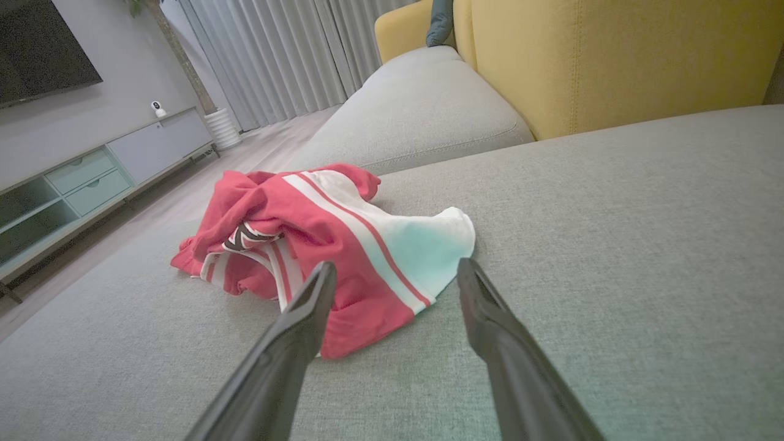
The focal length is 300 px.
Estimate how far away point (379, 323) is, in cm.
18.0
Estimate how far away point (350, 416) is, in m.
0.15
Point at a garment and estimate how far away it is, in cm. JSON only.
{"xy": [319, 239], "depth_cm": 17.4}
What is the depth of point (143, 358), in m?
0.23
